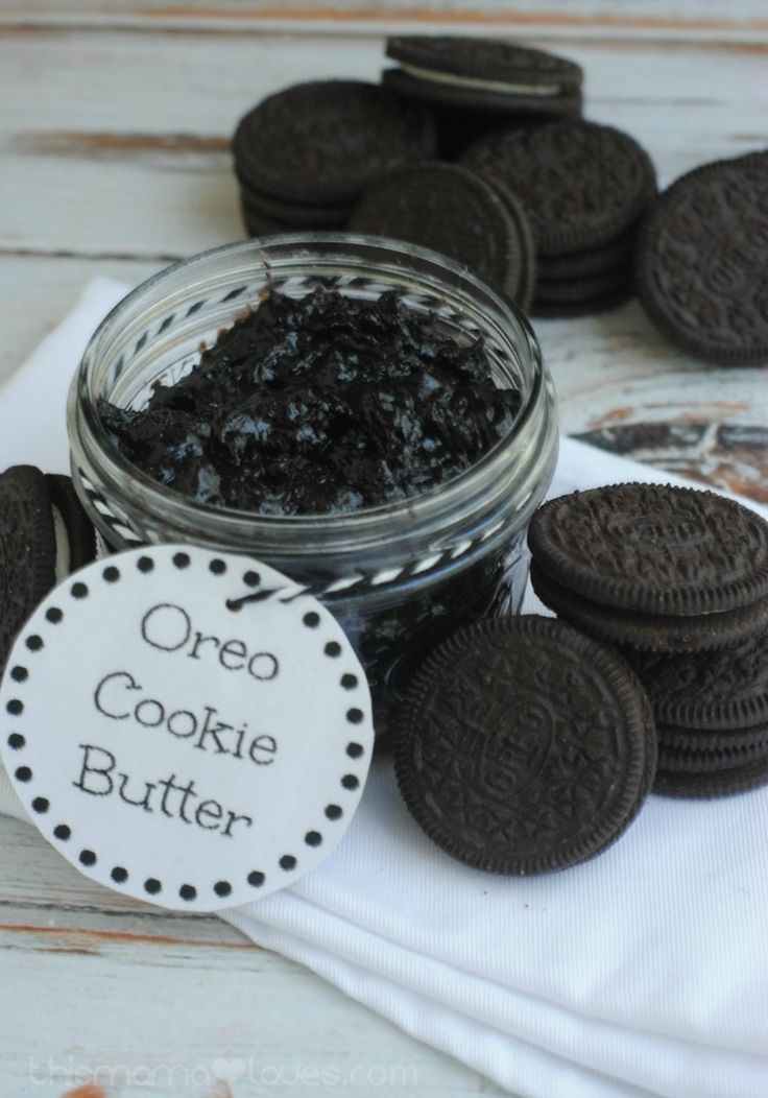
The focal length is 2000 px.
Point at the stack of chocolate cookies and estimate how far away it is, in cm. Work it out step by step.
Position in the image: (322, 150)
Edges: (241, 190), (424, 106)
Apparent size = √((424 - 241)² + (190 - 106)²) = 201 px
Real size ≈ 5.1 cm
Distance = focal length · real size / apparent size = 2000 · 5.1 / 201 = 50.7 cm
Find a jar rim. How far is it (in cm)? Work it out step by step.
Position in the image: (304, 522)
Edges: (67, 413), (548, 380)
Apparent size = √((548 - 67)² + (413 - 380)²) = 482 px
Real size ≈ 8.0 cm
Distance = focal length · real size / apparent size = 2000 · 8.0 / 482 = 33.2 cm
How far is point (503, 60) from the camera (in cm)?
49.6
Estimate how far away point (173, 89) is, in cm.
59.7
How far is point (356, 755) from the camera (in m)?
0.330
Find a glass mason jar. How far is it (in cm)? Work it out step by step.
Position in the image: (354, 549)
Edges: (108, 316), (525, 567)
Apparent size = √((525 - 108)² + (567 - 316)²) = 487 px
Real size ≈ 8.4 cm
Distance = focal length · real size / apparent size = 2000 · 8.4 / 487 = 34.5 cm
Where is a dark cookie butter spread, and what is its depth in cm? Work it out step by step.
Position in the image: (318, 410)
Edges: (114, 437), (516, 391)
Apparent size = √((516 - 114)² + (437 - 391)²) = 405 px
Real size ≈ 6.9 cm
Distance = focal length · real size / apparent size = 2000 · 6.9 / 405 = 34.1 cm
